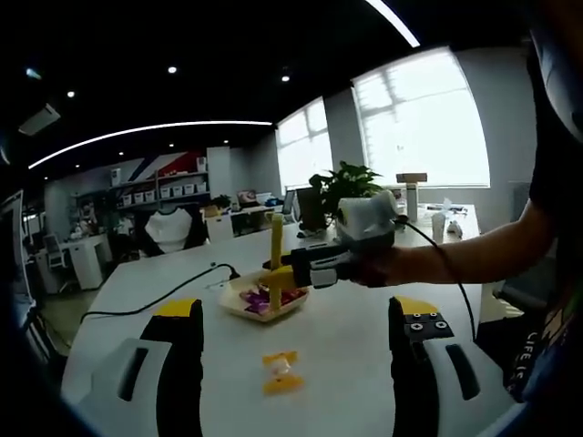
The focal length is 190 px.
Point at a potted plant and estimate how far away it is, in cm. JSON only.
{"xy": [341, 182], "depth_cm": 90.7}
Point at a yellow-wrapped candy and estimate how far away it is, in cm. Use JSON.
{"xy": [281, 371], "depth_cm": 20.3}
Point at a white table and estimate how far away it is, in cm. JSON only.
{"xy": [346, 338], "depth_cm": 26.1}
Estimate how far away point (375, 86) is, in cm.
206.4
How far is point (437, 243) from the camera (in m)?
0.59
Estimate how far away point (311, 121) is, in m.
3.28
